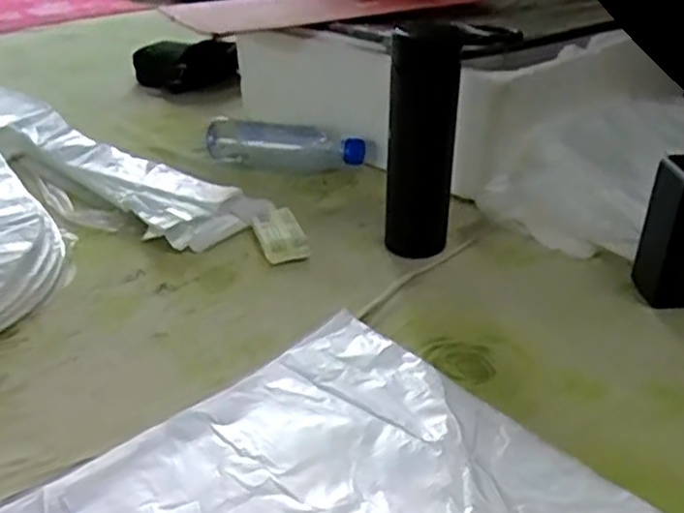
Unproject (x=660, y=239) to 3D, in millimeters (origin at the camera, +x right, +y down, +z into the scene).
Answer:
(274, -15, 610)

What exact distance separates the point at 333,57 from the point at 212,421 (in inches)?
22.58

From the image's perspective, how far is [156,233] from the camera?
752 mm

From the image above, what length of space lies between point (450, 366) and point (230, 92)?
2.446 ft

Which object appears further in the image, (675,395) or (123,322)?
(123,322)

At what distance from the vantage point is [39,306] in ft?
2.168

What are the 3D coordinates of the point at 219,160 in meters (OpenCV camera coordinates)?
(-0.166, -0.131, 0.961)

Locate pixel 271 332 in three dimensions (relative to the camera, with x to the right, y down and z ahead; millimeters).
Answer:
(-61, 66, 618)

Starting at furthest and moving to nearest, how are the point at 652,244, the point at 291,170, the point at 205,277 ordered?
1. the point at 291,170
2. the point at 205,277
3. the point at 652,244

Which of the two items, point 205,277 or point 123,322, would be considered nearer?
point 123,322

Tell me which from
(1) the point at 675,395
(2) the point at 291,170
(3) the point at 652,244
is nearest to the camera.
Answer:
(1) the point at 675,395

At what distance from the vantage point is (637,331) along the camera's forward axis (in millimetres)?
595

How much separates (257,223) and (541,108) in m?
0.328

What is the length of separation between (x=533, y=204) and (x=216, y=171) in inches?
17.65

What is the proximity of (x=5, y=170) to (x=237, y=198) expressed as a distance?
287mm

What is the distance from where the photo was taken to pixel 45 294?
671 millimetres

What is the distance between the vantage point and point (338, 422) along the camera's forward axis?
1.637 feet

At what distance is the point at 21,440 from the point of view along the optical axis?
510mm

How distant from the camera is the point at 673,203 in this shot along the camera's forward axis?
591mm

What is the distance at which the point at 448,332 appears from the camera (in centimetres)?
61.0

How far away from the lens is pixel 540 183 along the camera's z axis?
709 millimetres

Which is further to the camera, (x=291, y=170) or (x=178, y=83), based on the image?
(x=178, y=83)
